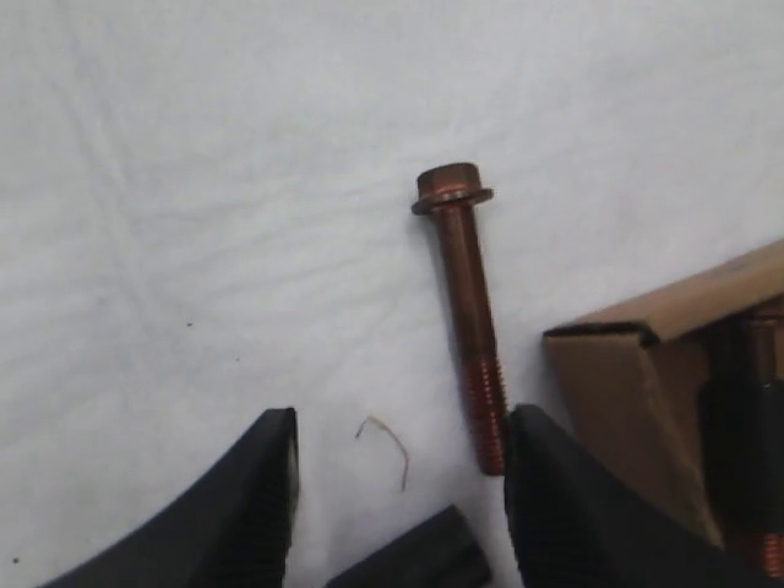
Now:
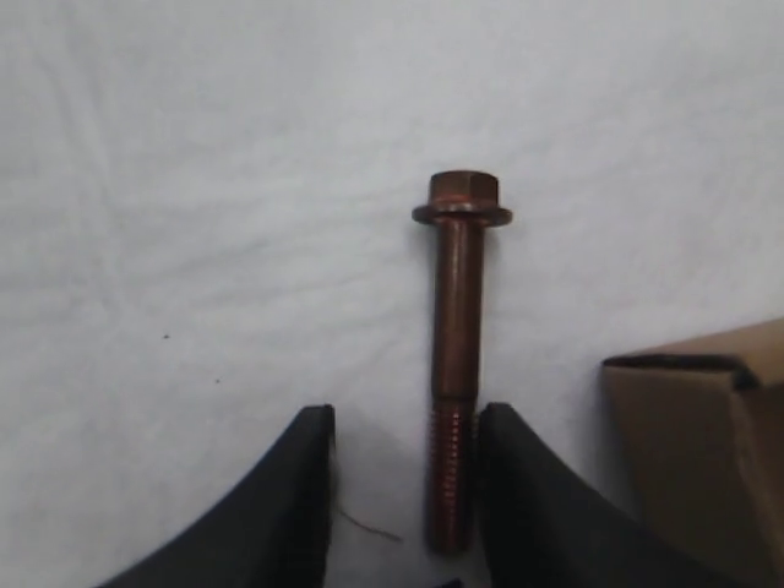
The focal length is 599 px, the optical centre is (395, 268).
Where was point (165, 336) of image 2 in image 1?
[188, 324]
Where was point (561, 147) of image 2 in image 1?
[516, 139]
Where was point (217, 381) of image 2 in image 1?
[237, 360]
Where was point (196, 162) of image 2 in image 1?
[201, 168]
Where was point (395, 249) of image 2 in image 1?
[383, 234]
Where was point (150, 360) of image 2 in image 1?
[175, 347]
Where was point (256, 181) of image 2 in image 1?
[257, 183]
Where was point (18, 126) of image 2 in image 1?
[33, 145]
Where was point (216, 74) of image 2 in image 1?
[212, 89]
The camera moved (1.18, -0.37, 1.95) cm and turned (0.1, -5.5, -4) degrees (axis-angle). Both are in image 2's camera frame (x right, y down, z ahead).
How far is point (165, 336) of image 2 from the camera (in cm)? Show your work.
In image 1: (188, 324)
Lens distortion: small
With the camera's turn undone = (188, 324) rotated by (-0.1, 5.5, 4) degrees = (247, 311)
Disparity in x = 247 - 165 = 82 px
Pixels from centre = 247 - 395 = -148 px
Depth = (focal length · move right - pixels from centre · move ahead) / disparity = (599 · 1.18 - (-148) · 1.95) / 82 = (706.82 - (-288.6)) / 82 = 995.42 / 82 = 12.1 cm
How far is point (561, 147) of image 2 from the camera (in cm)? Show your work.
In image 1: (516, 139)
Lens distortion: small
With the camera's turn undone = (516, 139) rotated by (-0.1, 5.5, 4) degrees = (586, 148)
Disparity in x = 586 - 561 = 25 px
Pixels from centre = 586 - 395 = 191 px
Depth = (focal length · move right - pixels from centre · move ahead) / disparity = (599 · 1.18 - 191 · 1.95) / 25 = (706.82 - 372.45) / 25 = 334.37 / 25 = 13.4 cm
